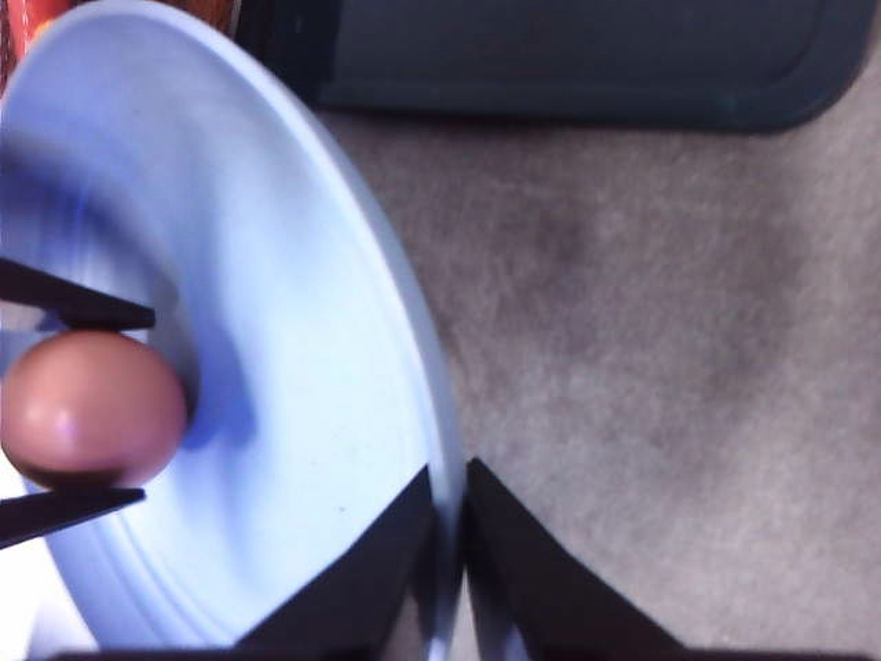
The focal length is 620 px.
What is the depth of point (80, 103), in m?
0.162
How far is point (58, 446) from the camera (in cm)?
15.9
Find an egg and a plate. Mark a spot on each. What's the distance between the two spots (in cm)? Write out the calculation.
Egg: pixel (92, 412), depth: about 16.2 cm
Plate: pixel (170, 179), depth: about 16.9 cm
Difference across the image: about 6.4 cm
Depth difference = 16.9 - 16.2 = 0.7 cm
Straight-line distance = sqrt(difference across the image^2 + depth difference^2) = sqrt(6.4^2 + 0.7^2) = 6.4 cm
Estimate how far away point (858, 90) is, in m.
0.174
